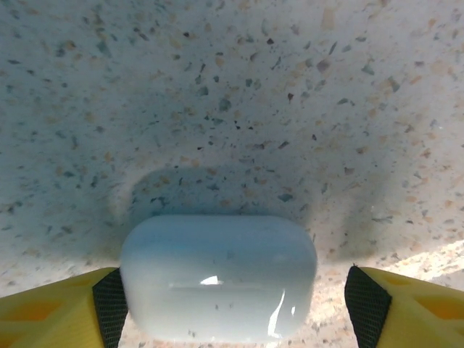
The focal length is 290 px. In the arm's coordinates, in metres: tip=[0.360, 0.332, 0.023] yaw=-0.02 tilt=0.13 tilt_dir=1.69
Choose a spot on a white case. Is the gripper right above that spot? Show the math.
White case: at (217, 280)
Spot straight below the gripper: (237, 282)
Gap right in the picture: about -0.005 m
Gap up in the picture: about 0.010 m
Picture right, in the arm's axes = (cos(yaw), sin(yaw)) = (cos(-0.02), sin(-0.02)) = (1.000, -0.020)
Picture up, in the arm's axes = (-sin(yaw), cos(yaw)) = (0.020, 1.000)
Move = gap right * picture right + gap up * picture up = -0.005 * (1.000, -0.020) + 0.010 * (0.020, 1.000) = (-0.005, 0.010) m
Target = tip + move = (0.360, 0.332) + (-0.005, 0.010) = (0.355, 0.342) m
Distance to move = sqrt((-0.005)^2 + 0.010^2) = 0.011 m
Lined up (within 0.02 m)? 0.011 < 0.02, so yes
